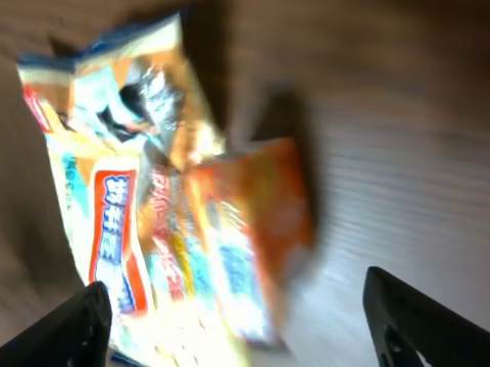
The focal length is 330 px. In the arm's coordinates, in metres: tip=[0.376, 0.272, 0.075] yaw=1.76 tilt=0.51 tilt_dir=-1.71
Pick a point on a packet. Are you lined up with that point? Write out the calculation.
Packet: pixel (246, 189)
Going straight down, the gripper lands at: (271, 252)
Offset right in the image ≈ -0.008 m
Offset up in the image ≈ 0.025 m
Image right, in the arm's axes = (cos(yaw), sin(yaw)) = (cos(1.76), sin(1.76)) = (-0.188, 0.982)
Image up, in the arm's axes = (-sin(yaw), cos(yaw)) = (-0.982, -0.188)
Move = offset right × image right + offset up × image up = -0.008 × (-0.188, 0.982) + 0.025 × (-0.982, -0.188) = (-0.023, -0.013) m
Target = tip + move = (0.376, 0.272) + (-0.023, -0.013) = (0.353, 0.259) m
Distance to move = √((-0.023)² + (-0.013)²) = 0.026 m
Lined up (within 0.02 m)? 0.026 ≥ 0.02, so no
